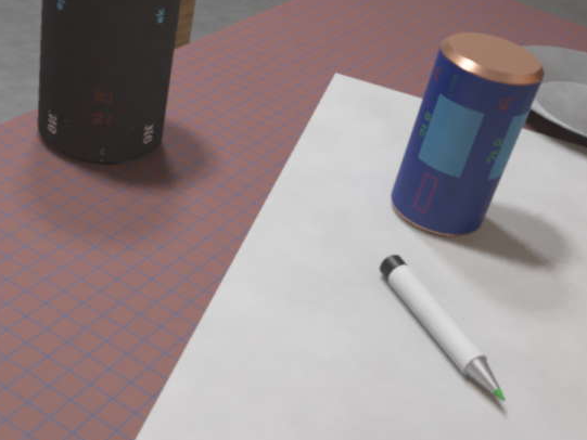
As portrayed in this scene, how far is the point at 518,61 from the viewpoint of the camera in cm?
52.1

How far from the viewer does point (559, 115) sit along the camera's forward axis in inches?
30.25

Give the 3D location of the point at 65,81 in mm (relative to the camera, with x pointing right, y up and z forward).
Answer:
(-142, 86, 519)

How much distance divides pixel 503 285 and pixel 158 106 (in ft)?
0.826

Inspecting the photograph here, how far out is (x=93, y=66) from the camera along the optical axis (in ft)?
1.669

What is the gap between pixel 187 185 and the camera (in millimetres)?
556

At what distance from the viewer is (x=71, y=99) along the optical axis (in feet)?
1.718

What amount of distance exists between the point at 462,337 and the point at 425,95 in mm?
164

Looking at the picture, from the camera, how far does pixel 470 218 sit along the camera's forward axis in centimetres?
56.0

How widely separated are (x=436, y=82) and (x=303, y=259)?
0.138 m

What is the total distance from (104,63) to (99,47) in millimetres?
11

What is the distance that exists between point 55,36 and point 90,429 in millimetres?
251

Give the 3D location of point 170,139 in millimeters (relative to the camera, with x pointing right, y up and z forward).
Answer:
(-88, 58, 601)

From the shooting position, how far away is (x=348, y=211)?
0.570m

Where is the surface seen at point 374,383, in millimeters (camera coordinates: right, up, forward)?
(43, -86, 440)

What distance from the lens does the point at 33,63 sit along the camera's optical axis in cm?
226.6

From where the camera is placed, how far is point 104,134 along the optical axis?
0.536 meters
